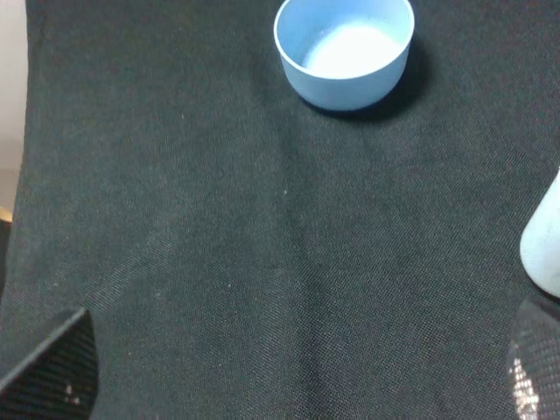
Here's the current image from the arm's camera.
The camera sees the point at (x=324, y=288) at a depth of 15.3 inches.
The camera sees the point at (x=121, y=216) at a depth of 17.2 inches.
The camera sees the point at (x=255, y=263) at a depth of 15.9 inches.
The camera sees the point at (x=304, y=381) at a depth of 14.2 inches.
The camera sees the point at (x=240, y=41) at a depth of 20.1 inches.
